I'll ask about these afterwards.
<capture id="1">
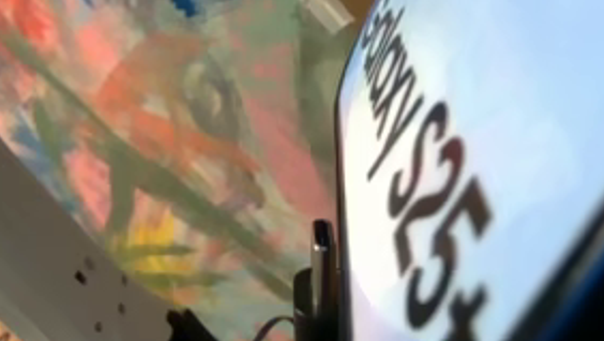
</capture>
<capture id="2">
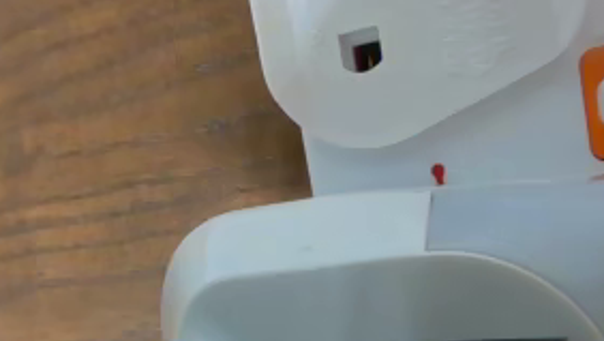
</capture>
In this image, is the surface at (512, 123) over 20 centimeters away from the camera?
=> no
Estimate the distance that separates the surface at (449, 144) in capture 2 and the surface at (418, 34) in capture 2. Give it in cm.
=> Somewhere around 1.6 centimeters.
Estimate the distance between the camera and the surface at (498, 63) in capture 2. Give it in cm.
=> Somewhere near 9.8 centimeters.
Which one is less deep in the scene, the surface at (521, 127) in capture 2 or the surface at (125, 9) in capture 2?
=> The surface at (521, 127) in capture 2, I think.
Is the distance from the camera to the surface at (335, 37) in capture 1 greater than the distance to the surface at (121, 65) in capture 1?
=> no
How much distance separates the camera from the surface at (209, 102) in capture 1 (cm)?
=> Roughly 100.9 centimeters from the viewpoint.
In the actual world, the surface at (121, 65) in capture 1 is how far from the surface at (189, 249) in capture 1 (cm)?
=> Around 37.0 centimeters.
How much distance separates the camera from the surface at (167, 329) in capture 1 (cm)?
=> It's about 38.4 centimeters away.
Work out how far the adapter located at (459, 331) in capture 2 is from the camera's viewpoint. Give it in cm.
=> Its depth is about 7.1 centimeters.
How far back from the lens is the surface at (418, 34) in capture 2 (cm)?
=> About 10.2 centimeters.
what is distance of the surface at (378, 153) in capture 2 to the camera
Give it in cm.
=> It's about 10.7 centimeters away.
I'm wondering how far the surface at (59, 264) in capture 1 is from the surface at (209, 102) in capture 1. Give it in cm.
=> About 68.2 centimeters.
